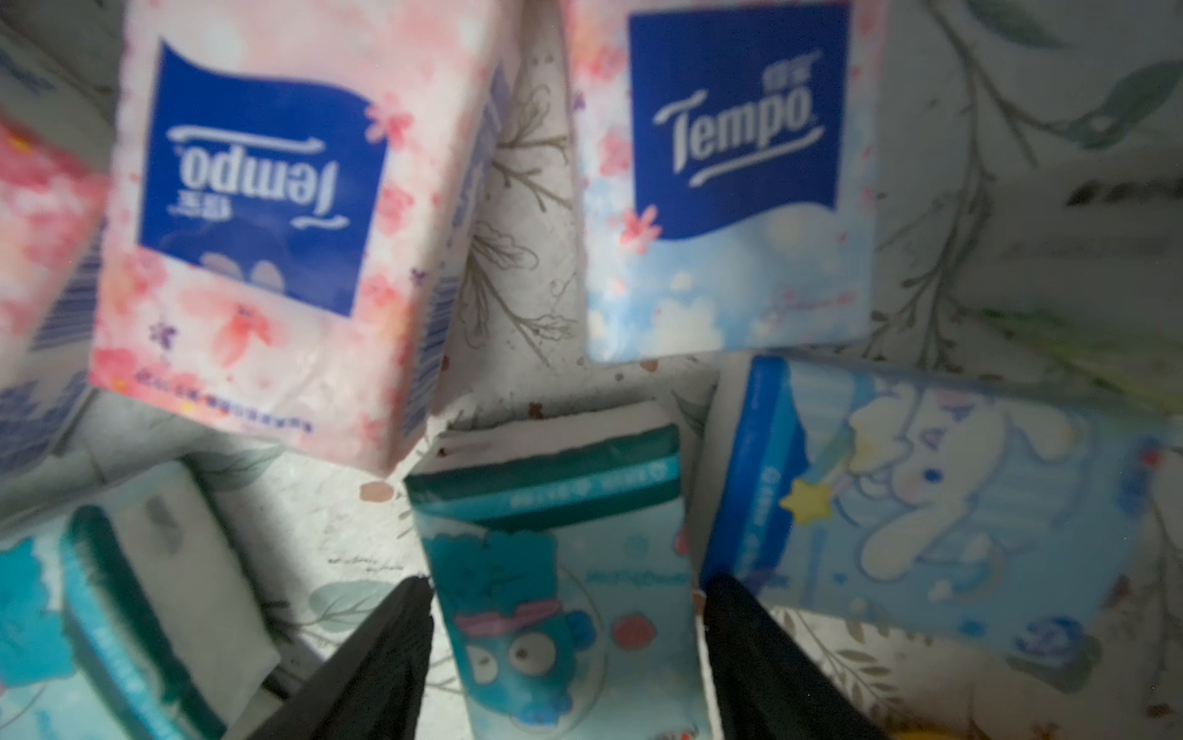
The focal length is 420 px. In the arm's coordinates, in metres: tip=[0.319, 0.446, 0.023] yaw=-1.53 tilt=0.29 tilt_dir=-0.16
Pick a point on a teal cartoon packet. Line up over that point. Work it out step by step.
Teal cartoon packet: pixel (557, 640)
Going straight down, the gripper lands at: (575, 599)
Gap right in the picture ≈ -0.004 m
Gap up in the picture ≈ 0.003 m
Picture right, in the arm's axes = (cos(yaw), sin(yaw)) = (cos(-1.53), sin(-1.53)) = (0.041, -0.999)
Picture up, in the arm's axes = (-sin(yaw), cos(yaw)) = (0.999, 0.041)
Move = gap right × picture right + gap up × picture up = -0.004 × (0.041, -0.999) + 0.003 × (0.999, 0.041) = (0.003, 0.004) m
Target = tip + move = (0.319, 0.446) + (0.003, 0.004) = (0.322, 0.450) m
Distance to move = √(0.003² + 0.004²) = 0.005 m
Lined up already (within 0.02 m)? 0.005 < 0.02, so yes
